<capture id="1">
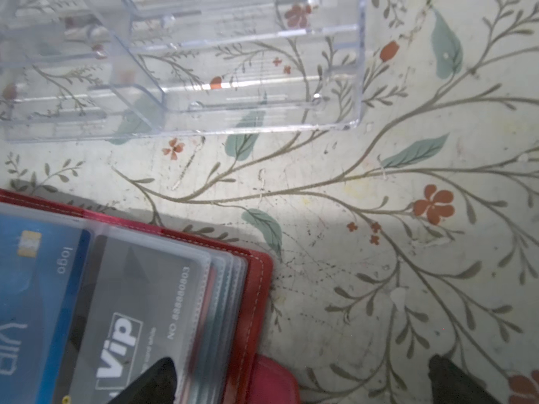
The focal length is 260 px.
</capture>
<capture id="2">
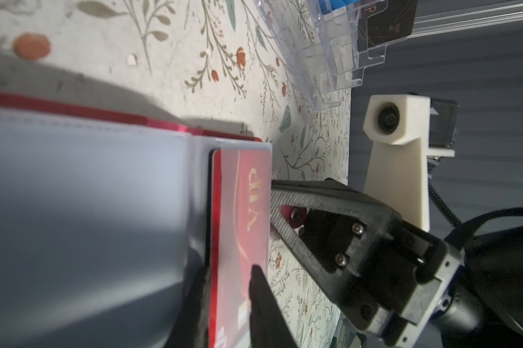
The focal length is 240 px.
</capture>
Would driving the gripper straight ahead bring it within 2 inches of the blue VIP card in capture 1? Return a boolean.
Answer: false
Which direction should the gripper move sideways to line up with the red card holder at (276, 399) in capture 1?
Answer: left
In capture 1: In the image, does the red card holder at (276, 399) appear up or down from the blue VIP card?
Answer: down
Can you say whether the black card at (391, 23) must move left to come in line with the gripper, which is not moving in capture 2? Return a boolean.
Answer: true
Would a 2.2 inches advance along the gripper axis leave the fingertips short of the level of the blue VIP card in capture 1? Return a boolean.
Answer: false
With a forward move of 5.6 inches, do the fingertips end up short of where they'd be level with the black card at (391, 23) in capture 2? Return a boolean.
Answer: true
